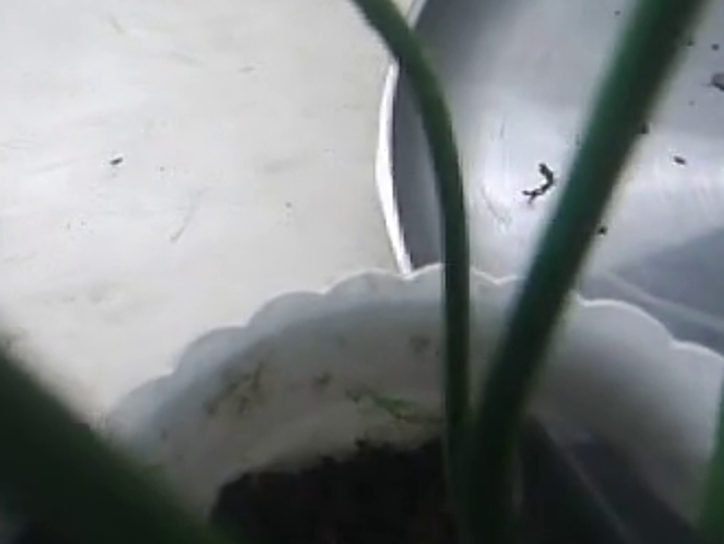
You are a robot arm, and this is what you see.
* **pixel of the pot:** (338, 345)
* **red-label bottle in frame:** No.
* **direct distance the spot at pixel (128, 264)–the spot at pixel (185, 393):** 0.12 meters.
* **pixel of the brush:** Not in this picture.
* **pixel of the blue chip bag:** Not found.
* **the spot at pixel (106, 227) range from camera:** 0.29 meters.
